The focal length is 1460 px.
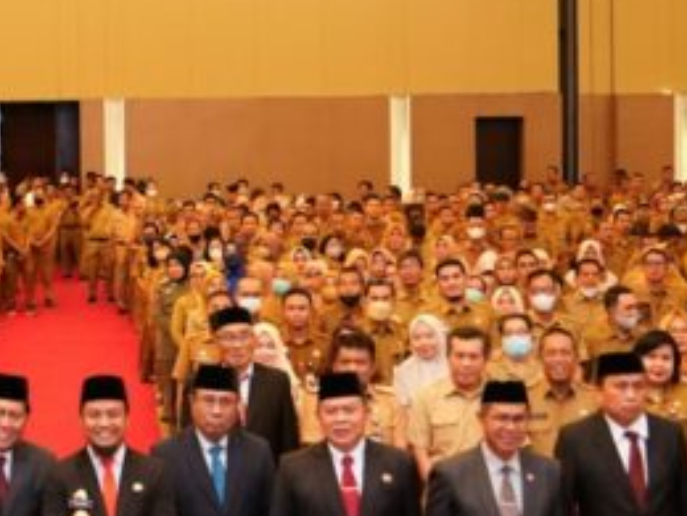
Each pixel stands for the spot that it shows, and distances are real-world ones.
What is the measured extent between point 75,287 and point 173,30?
6570mm

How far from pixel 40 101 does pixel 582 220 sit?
10572mm

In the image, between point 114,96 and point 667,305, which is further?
point 114,96

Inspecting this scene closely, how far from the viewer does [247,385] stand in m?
7.40

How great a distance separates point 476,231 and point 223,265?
3.28 meters

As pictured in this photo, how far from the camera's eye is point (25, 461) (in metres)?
5.46

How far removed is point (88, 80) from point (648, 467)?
771 inches

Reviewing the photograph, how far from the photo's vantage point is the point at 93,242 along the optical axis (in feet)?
59.8

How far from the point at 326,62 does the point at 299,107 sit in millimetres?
883

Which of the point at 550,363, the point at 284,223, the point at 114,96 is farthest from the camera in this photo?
the point at 114,96

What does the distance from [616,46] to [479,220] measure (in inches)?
417

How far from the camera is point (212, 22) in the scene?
80.4ft

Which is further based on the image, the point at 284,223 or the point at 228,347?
the point at 284,223

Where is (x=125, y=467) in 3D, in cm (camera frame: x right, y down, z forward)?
(-82, 78, 546)

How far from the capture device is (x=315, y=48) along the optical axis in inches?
977

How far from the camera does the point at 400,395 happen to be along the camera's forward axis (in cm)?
814

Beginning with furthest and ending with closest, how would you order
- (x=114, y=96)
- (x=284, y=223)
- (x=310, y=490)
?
(x=114, y=96) → (x=284, y=223) → (x=310, y=490)

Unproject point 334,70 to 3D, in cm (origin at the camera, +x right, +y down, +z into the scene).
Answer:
(-17, -317, 2491)

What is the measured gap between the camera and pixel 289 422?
7.46 meters

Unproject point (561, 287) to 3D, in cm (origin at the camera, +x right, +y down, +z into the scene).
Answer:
(166, 22, 1166)

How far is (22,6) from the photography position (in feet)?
78.7

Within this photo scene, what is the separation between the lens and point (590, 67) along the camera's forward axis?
25385 mm

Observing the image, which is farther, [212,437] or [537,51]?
[537,51]
